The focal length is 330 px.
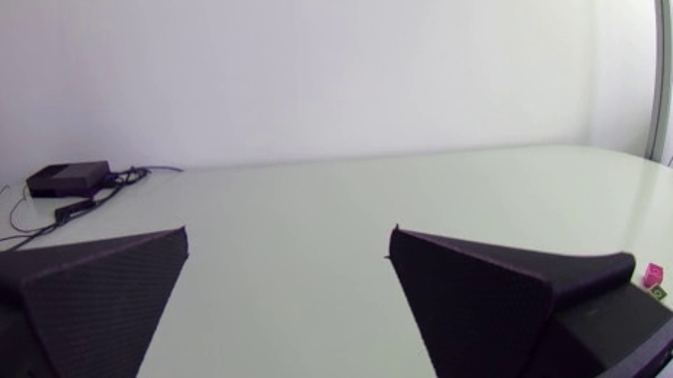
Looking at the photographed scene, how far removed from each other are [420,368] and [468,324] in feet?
0.877

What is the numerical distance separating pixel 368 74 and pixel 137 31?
0.557 m

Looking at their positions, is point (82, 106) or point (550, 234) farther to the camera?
point (82, 106)

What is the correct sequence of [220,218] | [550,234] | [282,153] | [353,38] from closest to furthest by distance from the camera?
[550,234]
[220,218]
[353,38]
[282,153]

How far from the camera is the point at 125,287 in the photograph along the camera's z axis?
6.7cm

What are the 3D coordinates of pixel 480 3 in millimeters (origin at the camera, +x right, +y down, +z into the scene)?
(376, -436, 670)

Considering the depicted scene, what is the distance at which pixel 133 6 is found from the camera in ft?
1.861

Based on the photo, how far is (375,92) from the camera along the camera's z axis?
2.446ft

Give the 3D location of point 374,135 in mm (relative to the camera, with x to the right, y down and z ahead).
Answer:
(93, -127, 795)

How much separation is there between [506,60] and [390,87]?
1.121 feet

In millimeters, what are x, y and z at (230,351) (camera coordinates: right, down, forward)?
(-106, 177, 312)

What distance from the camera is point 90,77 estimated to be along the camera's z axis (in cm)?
62.6

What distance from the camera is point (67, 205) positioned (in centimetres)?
58.3

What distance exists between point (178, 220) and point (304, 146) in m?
0.354

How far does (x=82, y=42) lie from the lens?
579mm

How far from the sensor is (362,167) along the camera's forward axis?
76.3cm

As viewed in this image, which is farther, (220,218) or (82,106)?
(82,106)

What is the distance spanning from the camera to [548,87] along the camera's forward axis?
0.791 metres

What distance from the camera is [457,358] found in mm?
75

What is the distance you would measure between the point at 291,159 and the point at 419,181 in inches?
12.28

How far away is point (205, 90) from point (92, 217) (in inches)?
15.27

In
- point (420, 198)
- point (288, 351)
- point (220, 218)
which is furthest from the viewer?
point (420, 198)

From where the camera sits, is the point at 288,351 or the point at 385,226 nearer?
the point at 288,351
